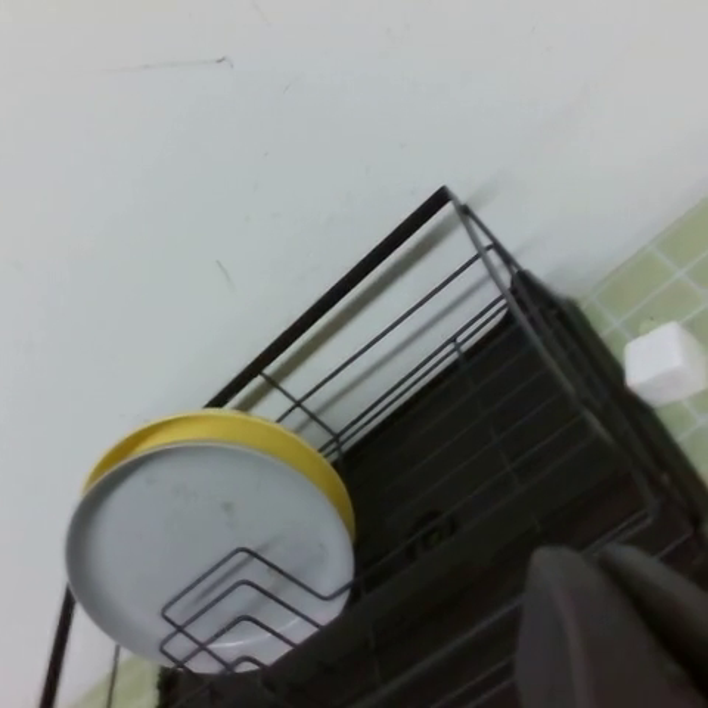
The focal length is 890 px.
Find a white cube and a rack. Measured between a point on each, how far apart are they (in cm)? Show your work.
White cube: at (667, 369), depth ≈ 51.8 cm
Rack: at (506, 443), depth ≈ 59.6 cm
Difference across the image ≈ 8.3 cm
Depth difference = 59.6 - 51.8 = 7.8 cm
Distance = √(difference across the image² + depth difference²) = √(8.3² + 7.8²) = 11.4 cm
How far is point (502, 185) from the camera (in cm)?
65.0
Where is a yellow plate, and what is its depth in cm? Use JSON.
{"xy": [214, 424], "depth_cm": 58.3}
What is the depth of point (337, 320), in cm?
71.0
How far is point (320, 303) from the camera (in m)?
0.689
